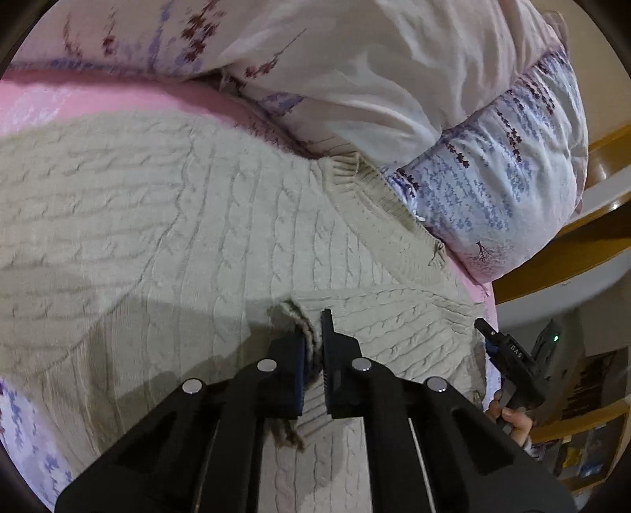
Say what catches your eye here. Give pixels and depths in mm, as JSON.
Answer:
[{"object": "folded sleeve cuff", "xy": [294, 316], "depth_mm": 115}]

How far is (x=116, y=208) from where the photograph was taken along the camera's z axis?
8.4 cm

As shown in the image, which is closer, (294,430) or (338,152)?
(294,430)

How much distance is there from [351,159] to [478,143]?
17.0cm

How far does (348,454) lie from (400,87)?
0.25 m

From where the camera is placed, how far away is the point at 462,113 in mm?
174

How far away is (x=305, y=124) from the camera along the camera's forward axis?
0.523 ft

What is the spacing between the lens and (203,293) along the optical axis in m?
0.10

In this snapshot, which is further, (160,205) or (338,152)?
(338,152)

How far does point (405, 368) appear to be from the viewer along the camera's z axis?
0.15 meters

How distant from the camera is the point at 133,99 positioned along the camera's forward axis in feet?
0.33

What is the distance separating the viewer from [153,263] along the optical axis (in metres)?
0.09

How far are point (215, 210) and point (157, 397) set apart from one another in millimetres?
92

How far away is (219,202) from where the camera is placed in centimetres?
11.8

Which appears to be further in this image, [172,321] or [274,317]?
[274,317]

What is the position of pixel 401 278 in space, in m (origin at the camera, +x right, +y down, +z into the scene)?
(0.079, 0.020, 0.212)

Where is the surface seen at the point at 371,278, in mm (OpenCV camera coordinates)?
(44, 17, 183)

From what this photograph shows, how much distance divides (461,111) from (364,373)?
0.772 feet
